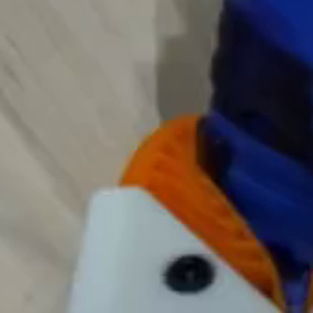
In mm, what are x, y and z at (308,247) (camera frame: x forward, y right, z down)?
(169, 38, 23)

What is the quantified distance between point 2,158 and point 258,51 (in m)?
0.187

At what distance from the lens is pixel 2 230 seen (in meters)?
0.341

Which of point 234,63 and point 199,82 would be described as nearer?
point 234,63

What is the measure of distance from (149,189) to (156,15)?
0.505 ft

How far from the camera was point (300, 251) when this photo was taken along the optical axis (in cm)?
17.0

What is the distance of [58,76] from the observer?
30.8 cm

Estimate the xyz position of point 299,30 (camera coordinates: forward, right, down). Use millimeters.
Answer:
(158, 34, -30)

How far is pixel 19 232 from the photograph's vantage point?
0.342 m

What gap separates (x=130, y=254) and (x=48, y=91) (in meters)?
0.180

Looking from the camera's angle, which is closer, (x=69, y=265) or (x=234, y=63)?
(x=234, y=63)

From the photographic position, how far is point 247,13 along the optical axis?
16.1cm

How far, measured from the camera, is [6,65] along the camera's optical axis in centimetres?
30.6

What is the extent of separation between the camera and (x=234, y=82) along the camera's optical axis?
0.552 ft

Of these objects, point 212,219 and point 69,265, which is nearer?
point 212,219

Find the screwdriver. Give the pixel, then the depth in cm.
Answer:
(295, 39), 15.9 cm

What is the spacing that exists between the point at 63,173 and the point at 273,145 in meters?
0.175

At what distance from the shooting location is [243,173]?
0.564 feet
